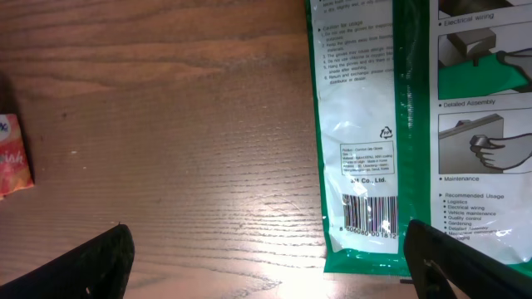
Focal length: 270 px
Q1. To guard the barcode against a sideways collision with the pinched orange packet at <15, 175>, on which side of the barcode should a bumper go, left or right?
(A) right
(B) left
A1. B

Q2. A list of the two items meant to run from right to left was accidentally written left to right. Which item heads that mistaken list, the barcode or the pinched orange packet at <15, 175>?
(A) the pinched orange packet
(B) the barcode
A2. A

